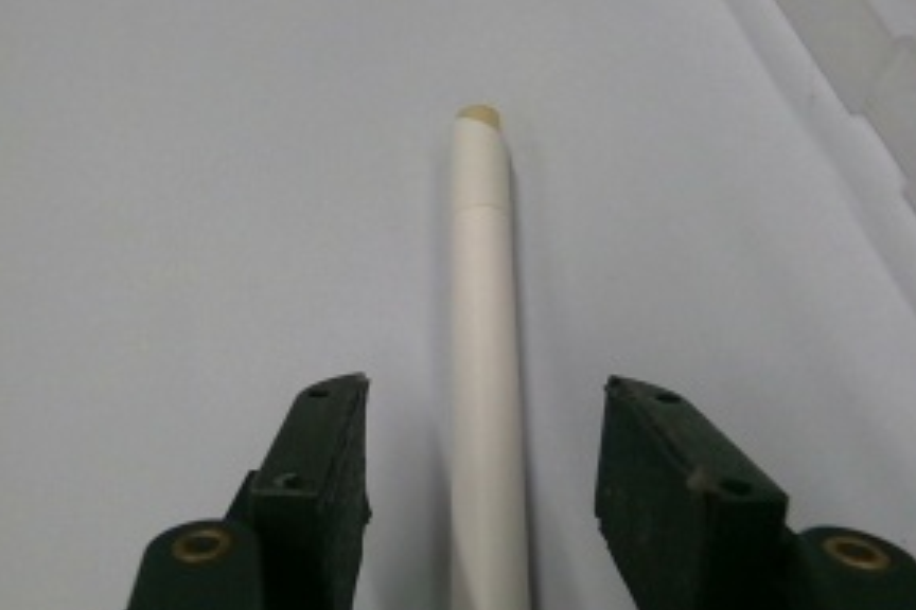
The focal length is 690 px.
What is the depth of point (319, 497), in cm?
7.0
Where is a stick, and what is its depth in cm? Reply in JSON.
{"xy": [491, 427], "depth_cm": 12.2}
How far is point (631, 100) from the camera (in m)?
0.159
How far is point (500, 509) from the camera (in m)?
0.116
